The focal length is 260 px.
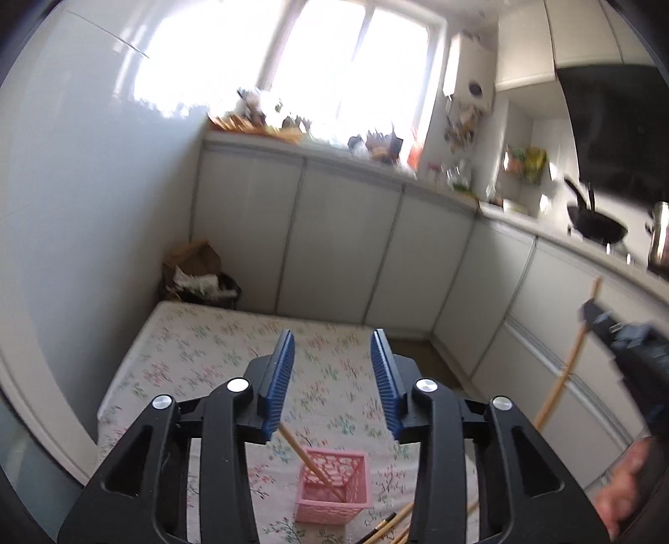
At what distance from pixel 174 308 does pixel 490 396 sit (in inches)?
43.26

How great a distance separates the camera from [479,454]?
0.058 metres

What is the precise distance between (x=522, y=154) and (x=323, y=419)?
165.0 cm

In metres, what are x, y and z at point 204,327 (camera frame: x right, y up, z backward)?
(-0.287, -0.118, -0.511)

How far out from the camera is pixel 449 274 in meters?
1.142

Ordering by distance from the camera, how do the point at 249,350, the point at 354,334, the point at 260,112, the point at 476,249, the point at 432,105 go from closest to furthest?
the point at 249,350, the point at 354,334, the point at 476,249, the point at 260,112, the point at 432,105

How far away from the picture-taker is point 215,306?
69.5 cm

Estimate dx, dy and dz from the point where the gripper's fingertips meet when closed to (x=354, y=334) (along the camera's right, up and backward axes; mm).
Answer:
(53, -119, -520)

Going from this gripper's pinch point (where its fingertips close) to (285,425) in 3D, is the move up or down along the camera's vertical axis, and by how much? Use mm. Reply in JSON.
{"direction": "down", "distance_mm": 205}

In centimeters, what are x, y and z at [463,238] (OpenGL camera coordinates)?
(59.9, 16.7, -107.9)

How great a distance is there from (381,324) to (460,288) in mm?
416

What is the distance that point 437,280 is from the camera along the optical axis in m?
1.144

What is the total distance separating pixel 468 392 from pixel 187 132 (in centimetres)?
143.0

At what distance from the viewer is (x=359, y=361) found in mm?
556

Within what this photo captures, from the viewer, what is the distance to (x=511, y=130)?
1.125 meters

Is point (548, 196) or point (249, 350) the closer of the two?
point (249, 350)

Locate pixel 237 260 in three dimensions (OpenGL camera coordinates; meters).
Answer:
(-0.376, 0.056, -0.954)

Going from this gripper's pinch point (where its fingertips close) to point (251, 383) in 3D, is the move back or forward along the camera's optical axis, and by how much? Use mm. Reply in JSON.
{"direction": "back", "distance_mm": 51}

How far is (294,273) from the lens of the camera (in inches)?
39.94

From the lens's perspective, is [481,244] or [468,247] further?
[468,247]

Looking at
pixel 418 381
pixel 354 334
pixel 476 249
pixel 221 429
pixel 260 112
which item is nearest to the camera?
pixel 221 429

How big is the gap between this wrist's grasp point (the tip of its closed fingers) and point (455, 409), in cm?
7.6

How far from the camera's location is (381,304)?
1.144 m

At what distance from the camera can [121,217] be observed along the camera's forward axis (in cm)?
40.7

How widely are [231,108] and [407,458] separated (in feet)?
4.520

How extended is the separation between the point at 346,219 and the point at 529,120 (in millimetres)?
1494

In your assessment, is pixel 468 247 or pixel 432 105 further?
pixel 432 105
